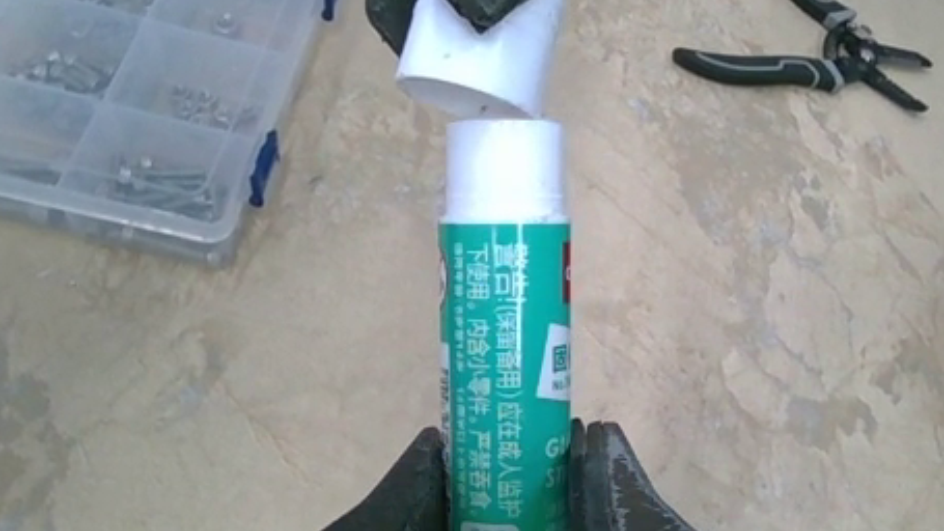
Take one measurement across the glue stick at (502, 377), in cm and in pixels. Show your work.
Actual size ~ 1.8 cm
Opposite edges: (442, 377), (569, 377)
Size in pixels = 569 - 442 = 127 px
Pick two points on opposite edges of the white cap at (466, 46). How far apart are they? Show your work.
Actual size ~ 2.0 cm
Opposite edges: (405, 46), (552, 46)
Size in pixels = 552 - 405 = 147 px
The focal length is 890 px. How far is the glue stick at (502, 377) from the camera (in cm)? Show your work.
Depth = focal length * actual size / size in pixels = 890 * 1.8 / 127 = 12.6 cm
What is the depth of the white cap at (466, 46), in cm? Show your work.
Depth = focal length * actual size / size in pixels = 890 * 2.0 / 147 = 12.1 cm
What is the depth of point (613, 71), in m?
0.51
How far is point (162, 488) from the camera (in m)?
0.35
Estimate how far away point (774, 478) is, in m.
0.41
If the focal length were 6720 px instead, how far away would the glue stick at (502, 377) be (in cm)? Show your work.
Depth = focal length * actual size / size in pixels = 6720 * 1.8 / 127 = 95.2 cm
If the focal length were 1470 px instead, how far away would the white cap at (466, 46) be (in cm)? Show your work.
Depth = focal length * actual size / size in pixels = 1470 * 2.0 / 147 = 20.0 cm
